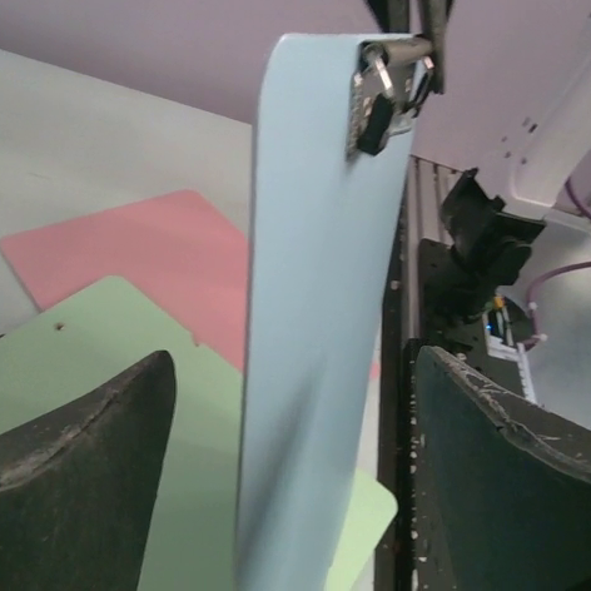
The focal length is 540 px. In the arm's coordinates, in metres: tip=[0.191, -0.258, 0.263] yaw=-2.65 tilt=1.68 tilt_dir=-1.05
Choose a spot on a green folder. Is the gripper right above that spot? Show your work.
Green folder: at (97, 333)
Where the gripper would land: (291, 356)
Error right in the picture ≈ -0.109 m
Error up in the picture ≈ 0.198 m
Picture right, in the arm's axes = (cos(yaw), sin(yaw)) = (cos(-2.65), sin(-2.65)) = (-0.882, -0.472)
Picture up, in the arm's axes = (-sin(yaw), cos(yaw)) = (0.472, -0.882)
Move = error right × picture right + error up × picture up = -0.109 × (-0.882, -0.472) + 0.198 × (0.472, -0.882) = (0.190, -0.123) m
Target = tip + move = (0.191, -0.258) + (0.190, -0.123) = (0.381, -0.381) m
Distance to move = √(0.190² + (-0.123)²) = 0.226 m
Lined up (within 0.02 m)? 0.226 ≥ 0.02, so no
